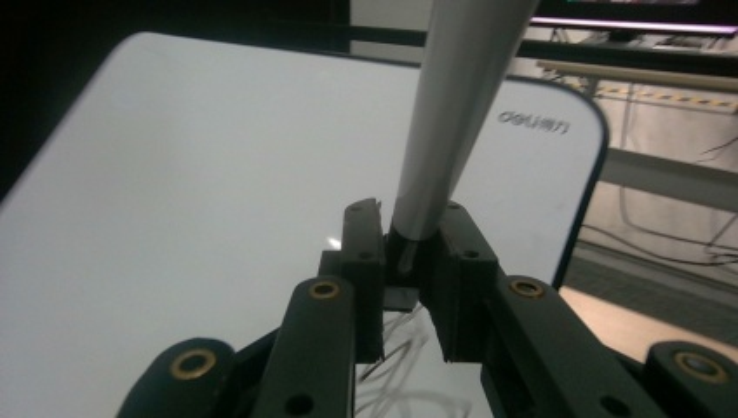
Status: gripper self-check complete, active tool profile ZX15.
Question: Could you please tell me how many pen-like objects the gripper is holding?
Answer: The gripper is holding one pen-like object.

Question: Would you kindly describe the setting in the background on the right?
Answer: An indoor workspace with loose cables

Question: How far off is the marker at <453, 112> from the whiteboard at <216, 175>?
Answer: 0.209 m

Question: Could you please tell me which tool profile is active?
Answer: The active tool profile is ZX15.

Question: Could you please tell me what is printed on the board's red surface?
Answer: The board is white, not red.

